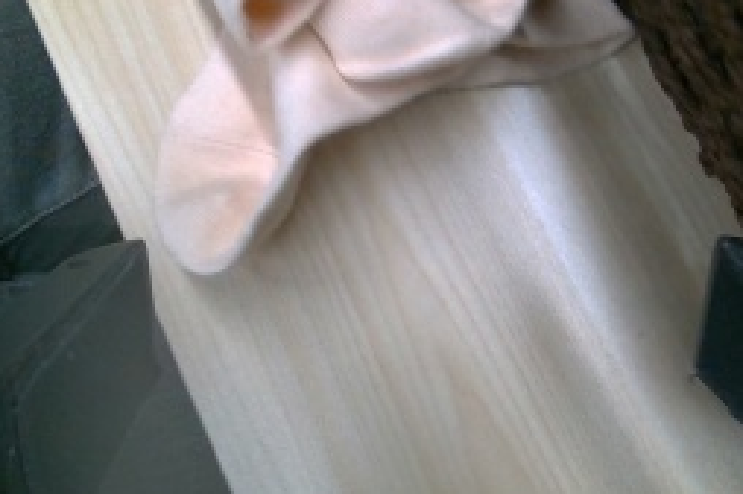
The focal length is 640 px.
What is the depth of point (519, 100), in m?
0.18
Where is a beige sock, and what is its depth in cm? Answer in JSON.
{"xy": [384, 7], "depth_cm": 16.1}
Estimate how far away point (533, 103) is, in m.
0.17
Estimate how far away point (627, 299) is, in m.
0.17
